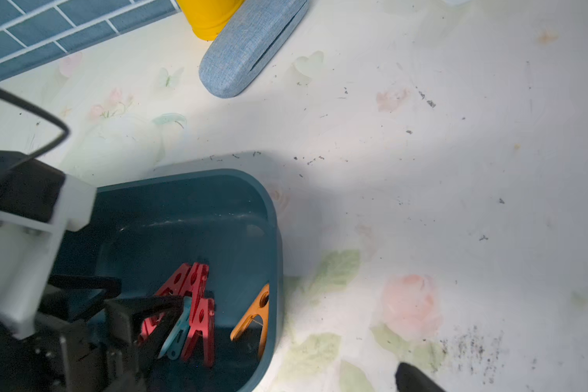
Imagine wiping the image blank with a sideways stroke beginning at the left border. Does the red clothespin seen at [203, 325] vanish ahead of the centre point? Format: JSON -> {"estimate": "yes"}
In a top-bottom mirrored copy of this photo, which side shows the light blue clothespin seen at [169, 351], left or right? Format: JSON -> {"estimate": "left"}
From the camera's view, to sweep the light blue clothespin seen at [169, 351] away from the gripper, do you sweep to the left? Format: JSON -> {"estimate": "yes"}
